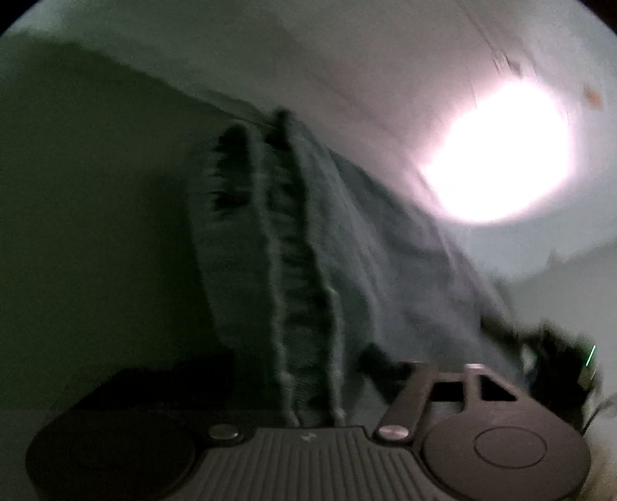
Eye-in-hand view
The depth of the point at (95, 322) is 11.8 centimeters.
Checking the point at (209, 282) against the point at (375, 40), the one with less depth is the point at (209, 282).
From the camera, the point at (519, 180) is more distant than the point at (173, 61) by 18.1 centimeters.
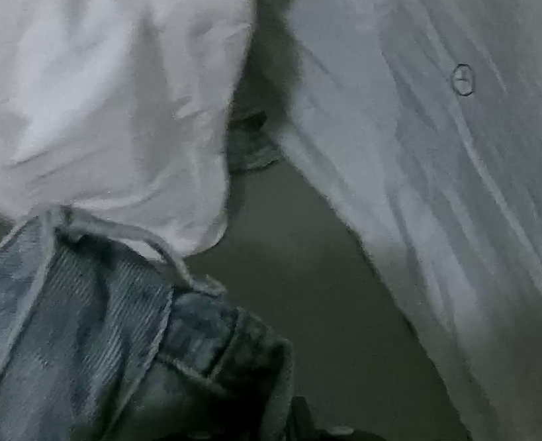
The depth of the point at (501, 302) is 38.5 centimeters.
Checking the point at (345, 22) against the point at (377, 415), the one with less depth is the point at (377, 415).
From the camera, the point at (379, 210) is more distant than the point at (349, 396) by 10.8 centimeters.
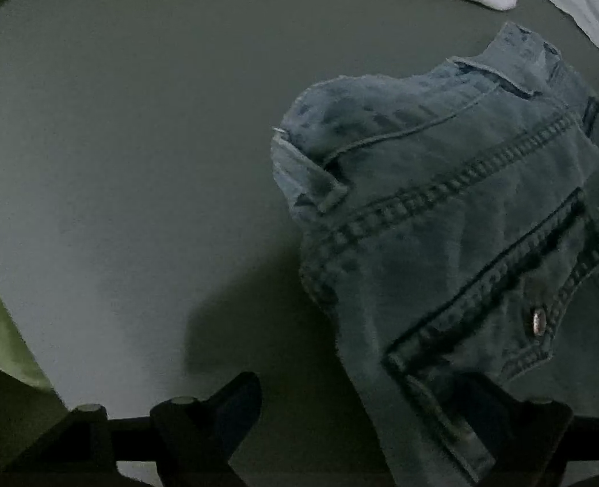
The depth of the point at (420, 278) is 15.4 centimeters.
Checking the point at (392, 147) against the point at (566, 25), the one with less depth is the point at (392, 147).
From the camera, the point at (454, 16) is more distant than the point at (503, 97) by 12.7 centimeters.
